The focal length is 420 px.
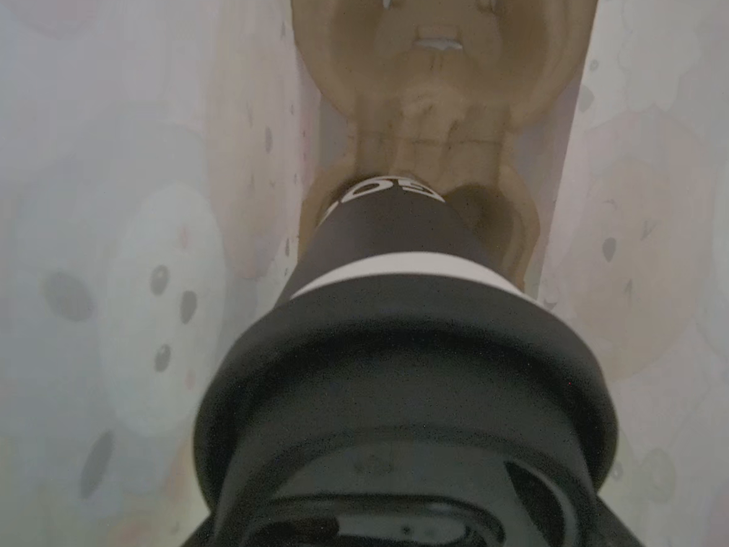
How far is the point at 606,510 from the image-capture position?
0.240 feet

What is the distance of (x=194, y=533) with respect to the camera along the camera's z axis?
0.254ft

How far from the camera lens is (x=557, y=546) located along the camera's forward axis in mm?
70

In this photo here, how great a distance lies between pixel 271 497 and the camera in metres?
0.063
